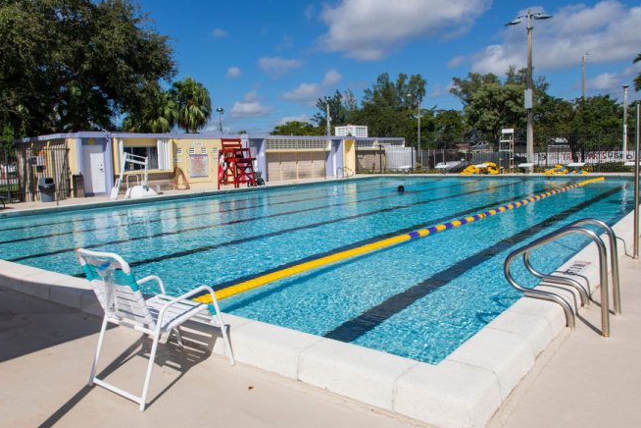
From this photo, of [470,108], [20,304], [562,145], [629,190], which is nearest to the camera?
[20,304]

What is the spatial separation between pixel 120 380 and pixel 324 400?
1338 mm

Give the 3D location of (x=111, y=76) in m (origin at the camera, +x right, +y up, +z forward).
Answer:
(-9.75, 6.41, 21.81)

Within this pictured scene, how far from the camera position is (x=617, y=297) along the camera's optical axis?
397 centimetres

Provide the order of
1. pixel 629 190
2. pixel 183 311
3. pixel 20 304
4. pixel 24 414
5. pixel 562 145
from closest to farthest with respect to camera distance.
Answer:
pixel 24 414
pixel 183 311
pixel 20 304
pixel 629 190
pixel 562 145

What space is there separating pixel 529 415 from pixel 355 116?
66363 mm

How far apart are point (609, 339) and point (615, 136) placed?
33.5m

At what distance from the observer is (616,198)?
48.7 feet

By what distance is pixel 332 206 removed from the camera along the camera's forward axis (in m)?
14.5

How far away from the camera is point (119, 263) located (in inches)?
108

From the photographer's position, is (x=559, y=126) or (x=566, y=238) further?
(x=559, y=126)

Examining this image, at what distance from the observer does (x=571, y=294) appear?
4030 mm

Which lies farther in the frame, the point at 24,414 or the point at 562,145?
the point at 562,145

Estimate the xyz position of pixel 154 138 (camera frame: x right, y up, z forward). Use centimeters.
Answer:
(-714, 322, 2025)

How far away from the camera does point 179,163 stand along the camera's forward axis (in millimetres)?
21363

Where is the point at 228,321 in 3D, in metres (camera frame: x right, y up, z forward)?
(-0.71, -0.83, 3.70)

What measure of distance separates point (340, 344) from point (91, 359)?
1781 millimetres

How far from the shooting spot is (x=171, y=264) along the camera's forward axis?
7.41 m

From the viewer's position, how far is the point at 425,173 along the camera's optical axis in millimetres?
28958

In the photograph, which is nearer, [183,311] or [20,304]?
[183,311]

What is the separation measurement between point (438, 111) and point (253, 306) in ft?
214

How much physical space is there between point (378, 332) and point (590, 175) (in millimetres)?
21246

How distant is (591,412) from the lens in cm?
257
